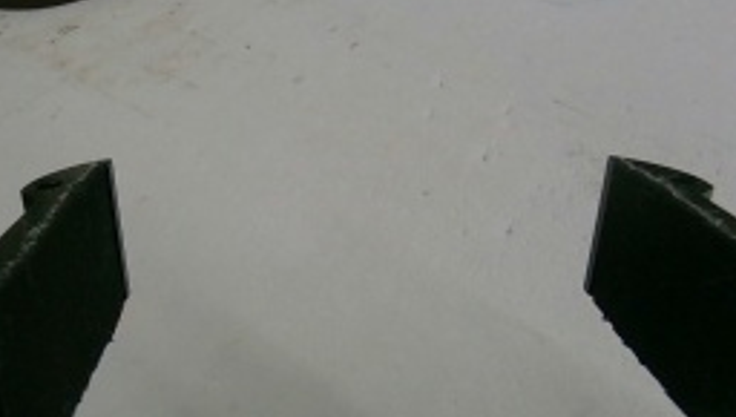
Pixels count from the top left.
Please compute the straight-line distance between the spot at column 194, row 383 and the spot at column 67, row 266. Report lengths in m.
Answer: Somewhere around 0.083 m.
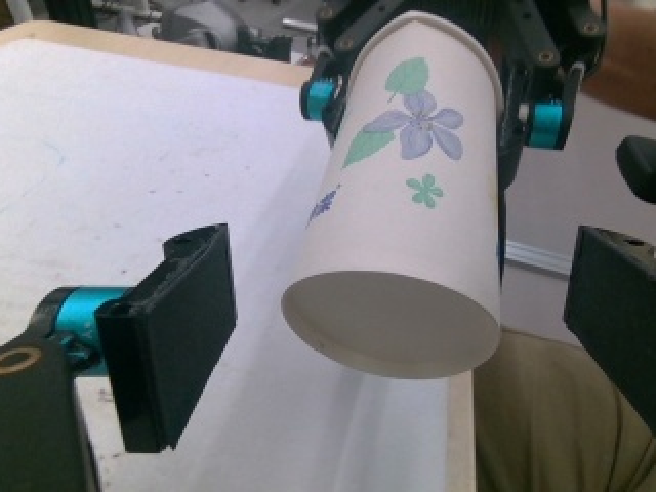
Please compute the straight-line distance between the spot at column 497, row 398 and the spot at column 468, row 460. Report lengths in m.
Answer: Somewhere around 0.138 m.
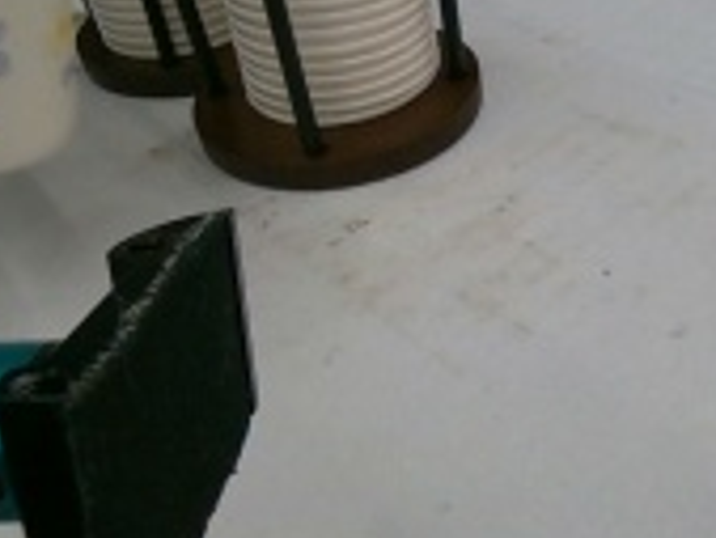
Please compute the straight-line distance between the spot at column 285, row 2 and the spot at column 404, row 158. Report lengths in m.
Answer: Somewhere around 0.062 m.
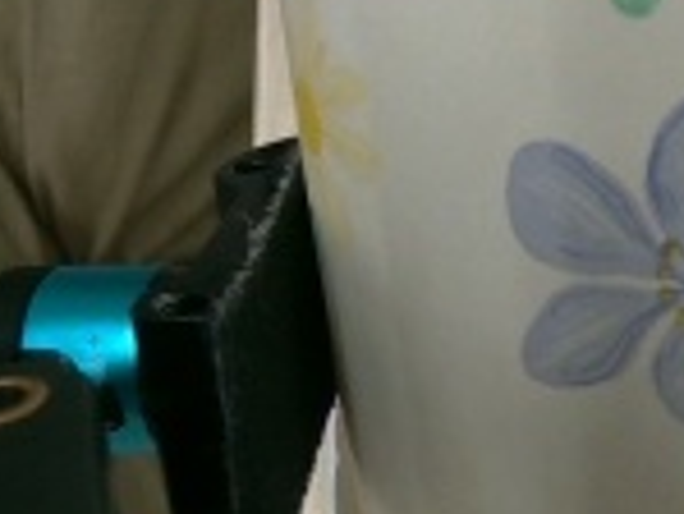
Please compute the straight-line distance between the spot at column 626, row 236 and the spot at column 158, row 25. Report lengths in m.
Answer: Somewhere around 0.290 m.
